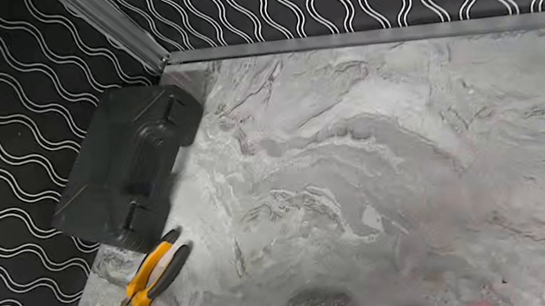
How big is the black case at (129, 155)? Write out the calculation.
Physical span ≈ 22.9 cm
Opposite edges: (101, 242), (153, 86)
Span in the image = sqrt((153 - 101)^2 + (242 - 86)^2) = 164 px
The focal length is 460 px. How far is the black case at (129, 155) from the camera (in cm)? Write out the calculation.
Depth = focal length * physical span / span in the image = 460 * 22.9 / 164 = 64.2 cm
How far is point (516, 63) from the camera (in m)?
0.506
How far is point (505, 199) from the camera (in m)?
0.463
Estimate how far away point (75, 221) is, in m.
0.687
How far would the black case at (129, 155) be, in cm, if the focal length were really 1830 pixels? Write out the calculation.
Depth = focal length * physical span / span in the image = 1830 * 22.9 / 164 = 255.5 cm
